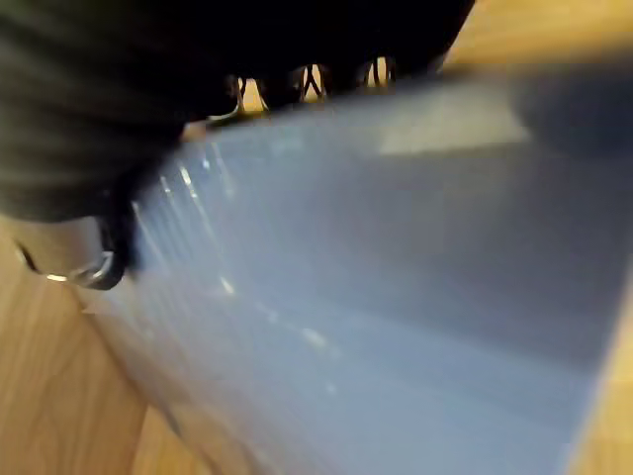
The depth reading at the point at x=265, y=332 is 142 millimetres.
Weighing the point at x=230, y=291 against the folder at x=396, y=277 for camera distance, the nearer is the folder at x=396, y=277.
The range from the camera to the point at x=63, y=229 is 103 millimetres.
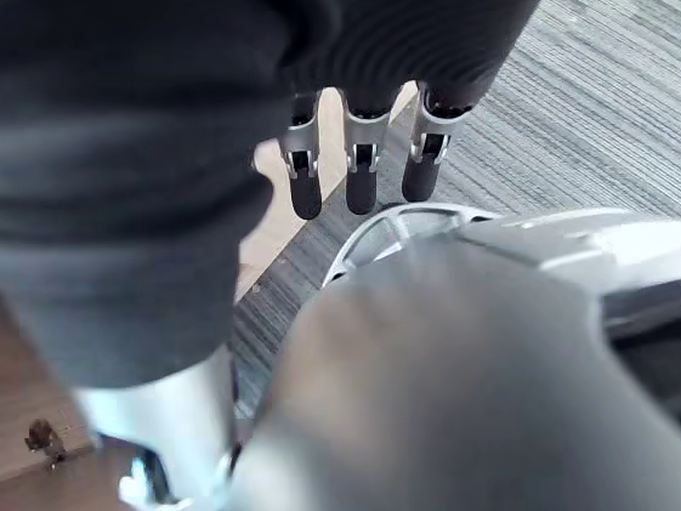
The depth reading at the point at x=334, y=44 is 68 millimetres.
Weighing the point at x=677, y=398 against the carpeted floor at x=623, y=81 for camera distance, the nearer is the point at x=677, y=398.
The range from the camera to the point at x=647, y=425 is 93 millimetres.
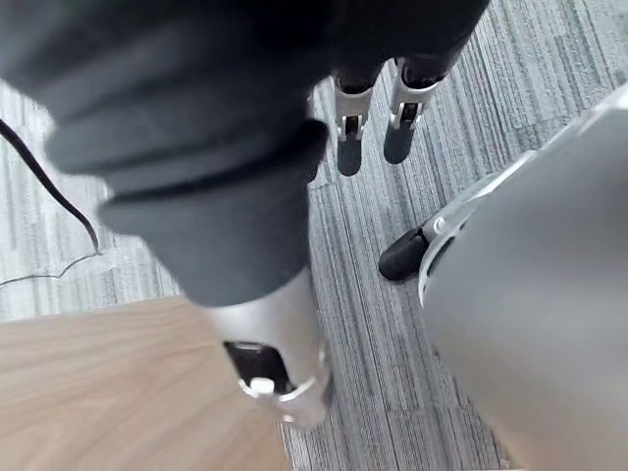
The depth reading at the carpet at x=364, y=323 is 603 millimetres.
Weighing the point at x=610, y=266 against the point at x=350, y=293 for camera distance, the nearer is the point at x=610, y=266.
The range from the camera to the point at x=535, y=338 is 127 millimetres.
